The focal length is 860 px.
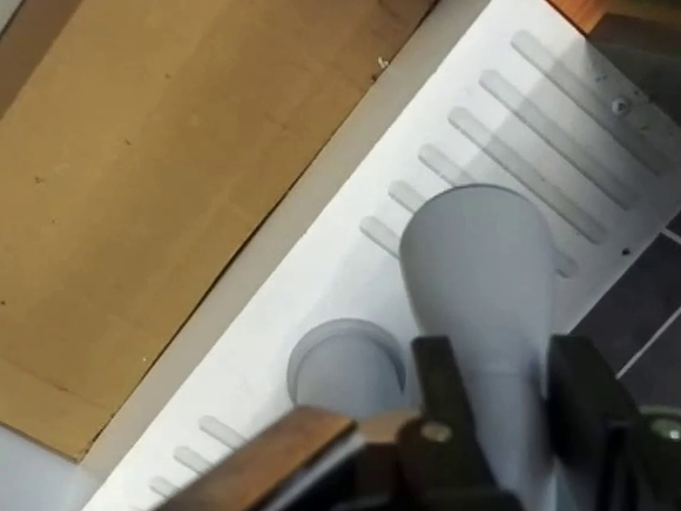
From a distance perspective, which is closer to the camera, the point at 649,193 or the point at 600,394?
the point at 600,394

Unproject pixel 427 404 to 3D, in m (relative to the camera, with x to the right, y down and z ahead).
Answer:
(0.014, 0.024, 0.137)

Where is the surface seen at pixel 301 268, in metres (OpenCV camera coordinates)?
(-0.016, 0.005, 0.350)

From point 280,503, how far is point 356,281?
24.7 cm

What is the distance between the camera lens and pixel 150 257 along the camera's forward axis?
437 millimetres

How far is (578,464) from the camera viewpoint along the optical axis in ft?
0.482

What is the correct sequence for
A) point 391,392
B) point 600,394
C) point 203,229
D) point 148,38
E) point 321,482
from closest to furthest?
point 321,482, point 600,394, point 391,392, point 148,38, point 203,229

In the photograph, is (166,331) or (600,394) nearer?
(600,394)

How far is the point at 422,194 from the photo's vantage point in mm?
345

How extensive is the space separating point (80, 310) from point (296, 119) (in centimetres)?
14.5

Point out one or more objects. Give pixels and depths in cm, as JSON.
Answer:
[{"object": "ribbed ledge", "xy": [322, 288], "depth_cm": 35.2}]

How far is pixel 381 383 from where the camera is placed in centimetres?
33.2

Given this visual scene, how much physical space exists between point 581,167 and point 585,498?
224 millimetres

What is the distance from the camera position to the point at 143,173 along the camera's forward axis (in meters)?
0.424

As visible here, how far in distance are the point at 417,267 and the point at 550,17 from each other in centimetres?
17.6

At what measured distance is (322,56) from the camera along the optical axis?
42.4 centimetres

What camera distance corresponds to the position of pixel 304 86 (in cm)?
42.6

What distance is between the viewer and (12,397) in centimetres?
44.5
